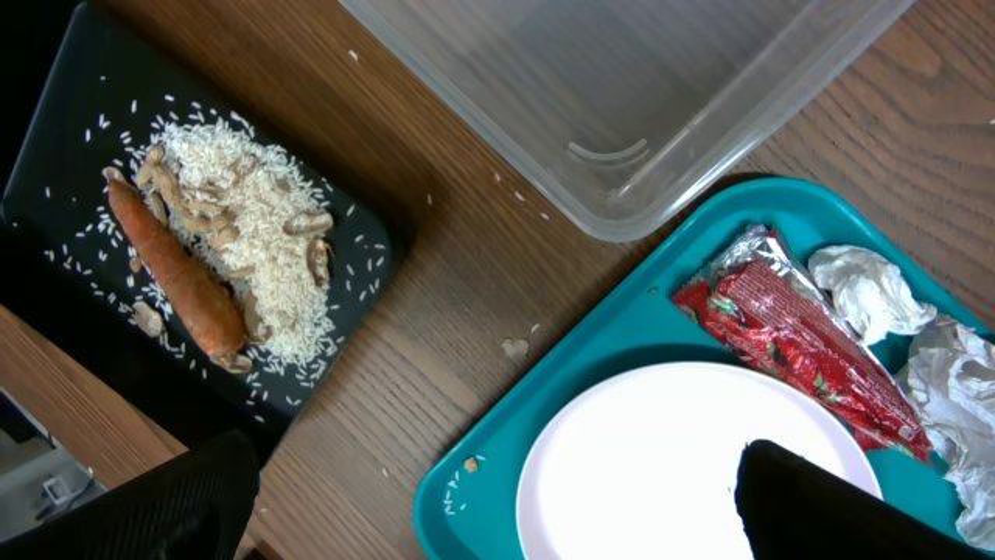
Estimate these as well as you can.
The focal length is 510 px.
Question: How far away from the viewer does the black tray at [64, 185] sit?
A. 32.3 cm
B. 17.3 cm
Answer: A. 32.3 cm

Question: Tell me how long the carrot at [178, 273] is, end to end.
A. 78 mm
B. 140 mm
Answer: B. 140 mm

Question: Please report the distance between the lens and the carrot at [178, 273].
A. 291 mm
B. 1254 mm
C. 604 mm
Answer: A. 291 mm

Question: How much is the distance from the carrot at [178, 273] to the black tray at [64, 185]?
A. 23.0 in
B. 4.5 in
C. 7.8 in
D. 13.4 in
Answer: B. 4.5 in

